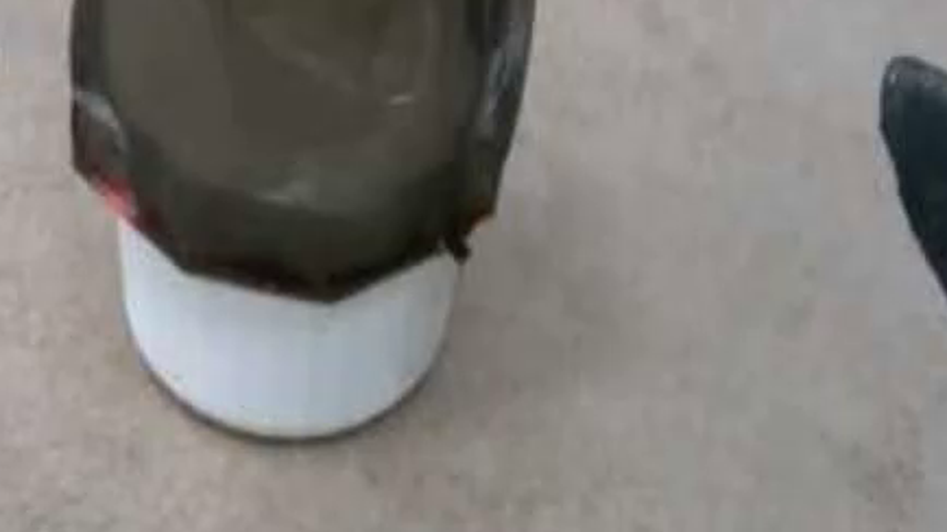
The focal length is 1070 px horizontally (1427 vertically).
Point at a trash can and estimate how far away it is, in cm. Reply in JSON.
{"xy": [302, 20], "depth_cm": 45.5}
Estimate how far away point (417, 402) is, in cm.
59.1
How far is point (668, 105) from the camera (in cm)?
85.4
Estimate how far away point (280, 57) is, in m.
0.46
